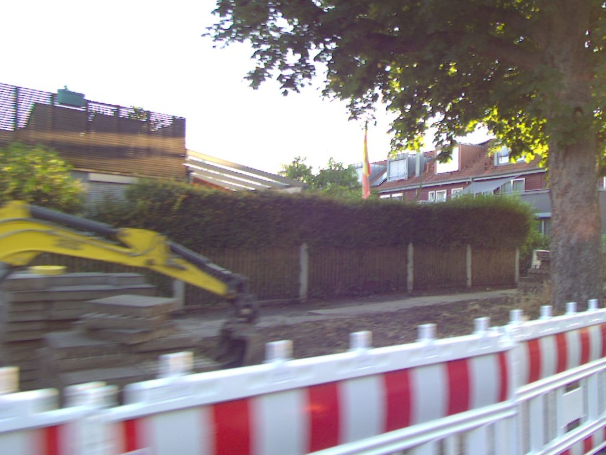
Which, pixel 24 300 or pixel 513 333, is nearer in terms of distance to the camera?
pixel 24 300

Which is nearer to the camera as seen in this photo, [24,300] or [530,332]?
[24,300]

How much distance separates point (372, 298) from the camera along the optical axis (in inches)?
477

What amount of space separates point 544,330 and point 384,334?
219 cm

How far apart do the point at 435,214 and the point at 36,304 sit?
1058 cm

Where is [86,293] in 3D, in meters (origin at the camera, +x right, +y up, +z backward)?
(-1.89, -0.56, -5.06)

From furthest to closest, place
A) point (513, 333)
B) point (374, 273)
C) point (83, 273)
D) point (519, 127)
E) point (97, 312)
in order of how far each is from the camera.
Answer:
point (519, 127)
point (374, 273)
point (513, 333)
point (83, 273)
point (97, 312)

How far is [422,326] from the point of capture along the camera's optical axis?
7759 millimetres

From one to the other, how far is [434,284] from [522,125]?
14.9ft

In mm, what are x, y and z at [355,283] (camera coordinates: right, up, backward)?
(1176, -1167, -12248)

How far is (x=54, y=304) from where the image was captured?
4910 mm

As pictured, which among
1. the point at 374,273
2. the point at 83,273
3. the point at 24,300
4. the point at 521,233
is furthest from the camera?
the point at 521,233

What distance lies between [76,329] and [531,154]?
13.2 m

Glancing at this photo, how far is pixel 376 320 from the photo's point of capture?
8399mm

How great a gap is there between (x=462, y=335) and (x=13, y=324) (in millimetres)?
5102

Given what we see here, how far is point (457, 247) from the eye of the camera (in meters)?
14.5

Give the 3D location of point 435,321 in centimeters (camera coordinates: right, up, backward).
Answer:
(197, -133, -820)

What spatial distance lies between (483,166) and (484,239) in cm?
2292

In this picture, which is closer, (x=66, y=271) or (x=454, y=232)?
(x=66, y=271)

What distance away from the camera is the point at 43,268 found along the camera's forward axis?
5.34 metres

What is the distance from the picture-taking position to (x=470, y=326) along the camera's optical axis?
25.7 ft

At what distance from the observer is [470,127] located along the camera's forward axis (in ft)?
46.2

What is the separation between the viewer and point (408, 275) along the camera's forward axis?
1333cm
